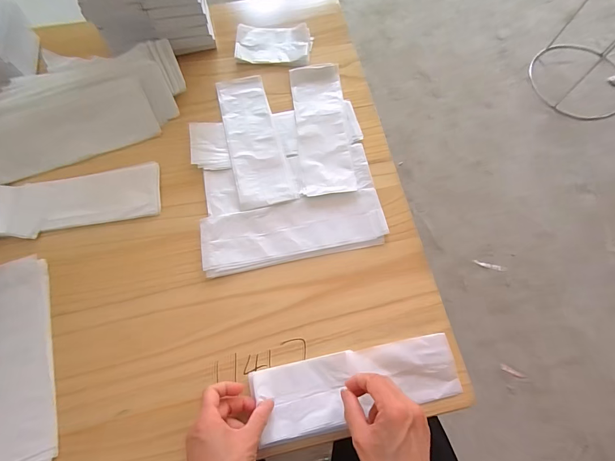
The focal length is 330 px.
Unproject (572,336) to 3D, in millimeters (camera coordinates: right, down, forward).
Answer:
(714, 286, 886)

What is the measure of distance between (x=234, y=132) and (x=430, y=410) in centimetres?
47.5

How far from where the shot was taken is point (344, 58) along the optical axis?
579 millimetres

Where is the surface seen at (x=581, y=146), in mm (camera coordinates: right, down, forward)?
(863, -263, 1033)

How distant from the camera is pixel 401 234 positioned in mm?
476

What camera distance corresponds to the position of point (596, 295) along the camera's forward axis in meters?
0.92

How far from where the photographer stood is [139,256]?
46.4 cm

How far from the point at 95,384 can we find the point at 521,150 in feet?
4.03

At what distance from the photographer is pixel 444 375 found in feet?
1.34

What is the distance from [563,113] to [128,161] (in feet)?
4.23

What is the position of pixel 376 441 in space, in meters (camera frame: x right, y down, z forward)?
(0.064, 0.197, 0.309)

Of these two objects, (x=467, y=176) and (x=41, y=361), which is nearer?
(x=41, y=361)

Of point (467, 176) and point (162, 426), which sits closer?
point (162, 426)

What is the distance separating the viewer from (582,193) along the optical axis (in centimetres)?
100.4

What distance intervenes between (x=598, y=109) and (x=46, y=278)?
5.206 ft

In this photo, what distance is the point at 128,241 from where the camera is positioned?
18.43 inches

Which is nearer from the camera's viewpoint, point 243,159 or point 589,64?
point 243,159

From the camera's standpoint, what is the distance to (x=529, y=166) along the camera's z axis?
103.1 centimetres

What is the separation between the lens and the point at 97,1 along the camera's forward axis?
47.3 cm

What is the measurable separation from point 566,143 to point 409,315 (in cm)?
101.5

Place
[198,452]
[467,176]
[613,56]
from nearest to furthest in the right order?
[198,452], [467,176], [613,56]

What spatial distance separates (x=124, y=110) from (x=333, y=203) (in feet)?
1.23

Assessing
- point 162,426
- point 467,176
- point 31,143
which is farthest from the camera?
point 467,176
